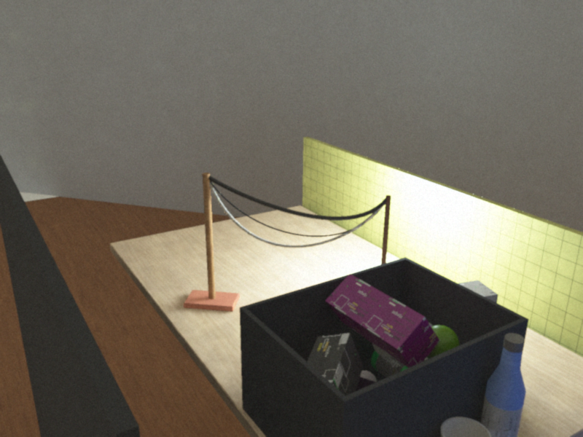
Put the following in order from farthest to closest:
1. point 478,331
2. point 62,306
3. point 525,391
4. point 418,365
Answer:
point 478,331 > point 525,391 > point 418,365 > point 62,306

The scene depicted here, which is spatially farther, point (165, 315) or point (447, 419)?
point (165, 315)

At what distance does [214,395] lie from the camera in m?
2.465

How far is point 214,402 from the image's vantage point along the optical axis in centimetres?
242.5

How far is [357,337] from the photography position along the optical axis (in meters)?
1.176

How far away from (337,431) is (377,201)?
3.518ft

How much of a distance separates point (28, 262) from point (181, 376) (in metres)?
1.748

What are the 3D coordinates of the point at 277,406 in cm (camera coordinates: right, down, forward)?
(-2.4, 31.3, 93.6)

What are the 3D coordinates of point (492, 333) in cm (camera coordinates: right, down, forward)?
(32.9, 18.8, 91.8)

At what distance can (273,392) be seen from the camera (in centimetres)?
93.8

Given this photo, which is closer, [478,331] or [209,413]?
[478,331]

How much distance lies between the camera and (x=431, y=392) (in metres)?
0.865

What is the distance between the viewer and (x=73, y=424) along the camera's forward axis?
2.621 feet

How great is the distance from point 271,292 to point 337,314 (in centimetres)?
44.9

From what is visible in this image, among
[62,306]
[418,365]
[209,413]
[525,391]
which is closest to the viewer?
[62,306]

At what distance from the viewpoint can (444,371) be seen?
2.843ft

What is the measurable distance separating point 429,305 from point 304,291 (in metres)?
0.279

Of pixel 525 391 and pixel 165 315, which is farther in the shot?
pixel 165 315

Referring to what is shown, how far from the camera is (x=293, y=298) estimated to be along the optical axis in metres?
1.043

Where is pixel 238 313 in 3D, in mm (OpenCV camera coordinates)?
(-132, 237, 1399)

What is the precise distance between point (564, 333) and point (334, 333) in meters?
0.560

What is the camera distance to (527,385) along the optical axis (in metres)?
1.140

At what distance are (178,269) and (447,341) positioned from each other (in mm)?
893
